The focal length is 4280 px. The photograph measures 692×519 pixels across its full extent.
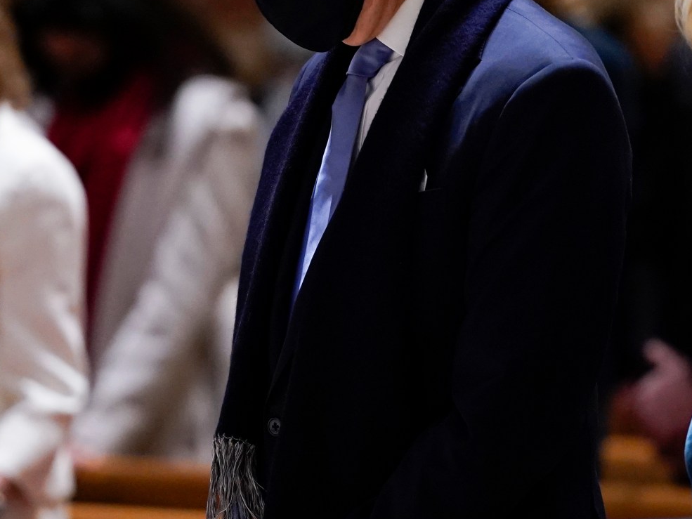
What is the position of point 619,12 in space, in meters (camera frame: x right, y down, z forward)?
(0.94, -0.85, 14.69)

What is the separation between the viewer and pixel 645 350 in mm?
9516

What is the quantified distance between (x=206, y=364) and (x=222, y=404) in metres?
5.64

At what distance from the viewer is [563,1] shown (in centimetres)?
879

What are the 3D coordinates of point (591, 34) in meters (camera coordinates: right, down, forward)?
(0.52, -0.48, 9.16)

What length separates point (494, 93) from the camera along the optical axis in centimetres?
462

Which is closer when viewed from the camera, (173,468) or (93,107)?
(173,468)

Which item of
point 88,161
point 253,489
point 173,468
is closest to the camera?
point 253,489

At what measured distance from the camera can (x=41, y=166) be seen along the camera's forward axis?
7.51 meters

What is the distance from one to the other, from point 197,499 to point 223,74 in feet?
8.09

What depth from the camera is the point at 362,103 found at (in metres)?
4.92

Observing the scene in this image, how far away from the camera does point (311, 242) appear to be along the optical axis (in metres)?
4.89

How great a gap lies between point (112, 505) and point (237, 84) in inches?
85.6

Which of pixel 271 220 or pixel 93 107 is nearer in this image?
pixel 271 220

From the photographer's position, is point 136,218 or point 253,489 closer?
point 253,489

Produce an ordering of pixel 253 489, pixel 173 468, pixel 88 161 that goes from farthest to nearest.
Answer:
pixel 88 161 → pixel 173 468 → pixel 253 489

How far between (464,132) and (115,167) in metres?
5.88

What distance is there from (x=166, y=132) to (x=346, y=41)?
557 cm

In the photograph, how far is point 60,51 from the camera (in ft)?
35.5

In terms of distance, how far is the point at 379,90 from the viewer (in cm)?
490

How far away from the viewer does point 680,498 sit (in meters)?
8.28

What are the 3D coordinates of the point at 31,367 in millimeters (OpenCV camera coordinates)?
(-543, 187, 7373)

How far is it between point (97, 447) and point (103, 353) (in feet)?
1.51
